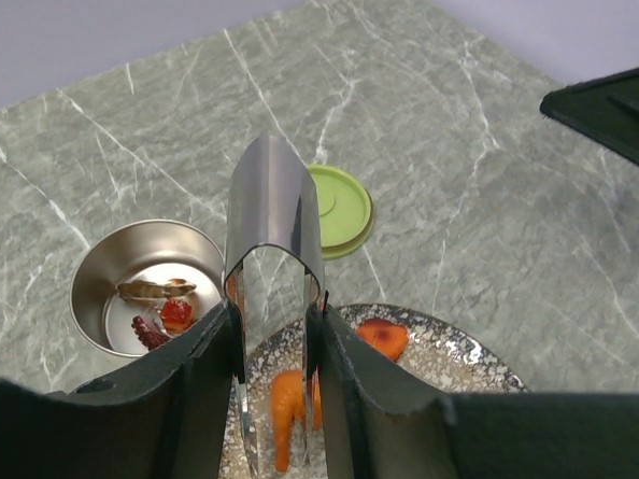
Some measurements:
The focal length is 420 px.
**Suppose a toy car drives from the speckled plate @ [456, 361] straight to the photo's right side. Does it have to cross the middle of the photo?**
no

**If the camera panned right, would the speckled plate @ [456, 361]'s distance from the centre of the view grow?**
no

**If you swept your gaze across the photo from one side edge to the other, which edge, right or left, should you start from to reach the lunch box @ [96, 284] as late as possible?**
right

